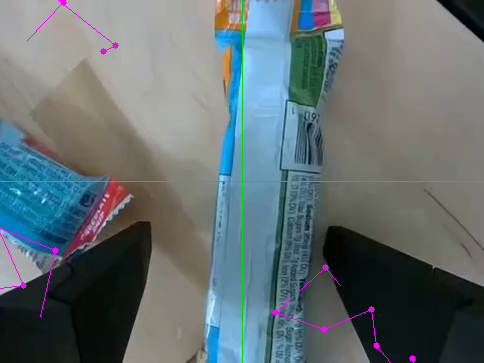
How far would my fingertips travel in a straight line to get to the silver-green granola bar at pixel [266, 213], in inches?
0.6 inches
